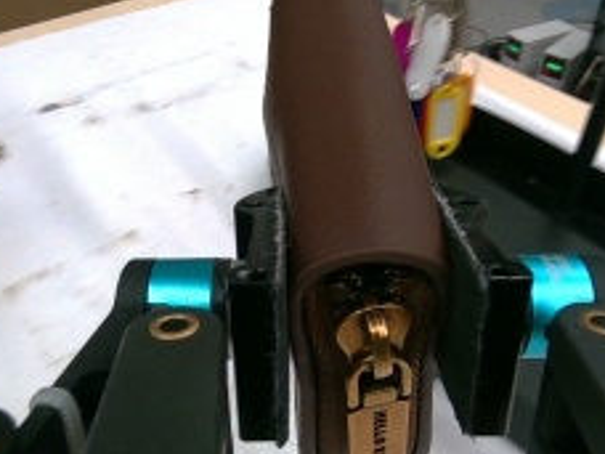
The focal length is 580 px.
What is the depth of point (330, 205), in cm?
9.9
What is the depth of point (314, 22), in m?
0.14
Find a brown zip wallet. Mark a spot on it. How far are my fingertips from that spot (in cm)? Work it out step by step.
Where the fingertips would meet: at (355, 301), depth ≈ 11.2 cm
Brown zip wallet: at (367, 269), depth ≈ 9.7 cm
Forward = object depth − fingertip depth = 9.7 − 11.2 = -1.5 cm
Right of the fingertips ≈ 0.1 cm
Down from the fingertips ≈ -0.6 cm
Total distance = √(forward² + right² + down²) = √((-1.5)² + 0.1² + (-0.6)²) = 1.6 cm
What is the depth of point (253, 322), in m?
0.09
